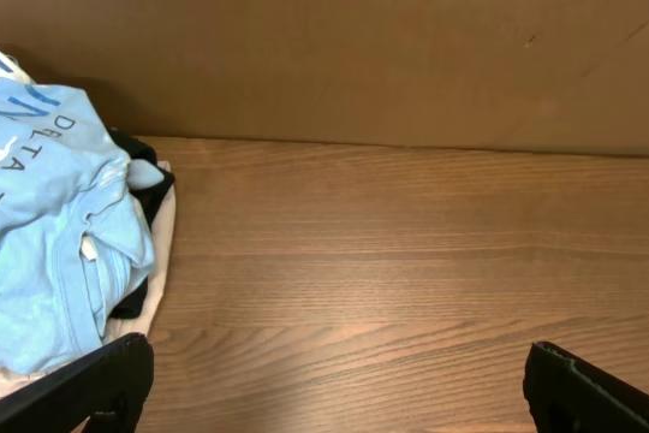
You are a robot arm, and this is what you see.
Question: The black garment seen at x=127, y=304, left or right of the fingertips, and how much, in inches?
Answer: To line the gripper up with the black garment seen at x=127, y=304, it needs to move 7.7 inches left.

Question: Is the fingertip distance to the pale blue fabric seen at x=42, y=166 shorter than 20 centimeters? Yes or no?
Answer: No

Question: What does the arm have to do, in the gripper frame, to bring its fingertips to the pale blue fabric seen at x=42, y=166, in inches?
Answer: The TCP reaches the pale blue fabric seen at x=42, y=166 after a tool-frame translation of 8.8 inches left, 0.8 inches down and 8.1 inches forward.

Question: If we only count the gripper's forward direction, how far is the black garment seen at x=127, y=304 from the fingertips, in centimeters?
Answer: Moving straight along its axis, the tool tip reaches the level of the black garment seen at x=127, y=304 after 21.2 centimeters.

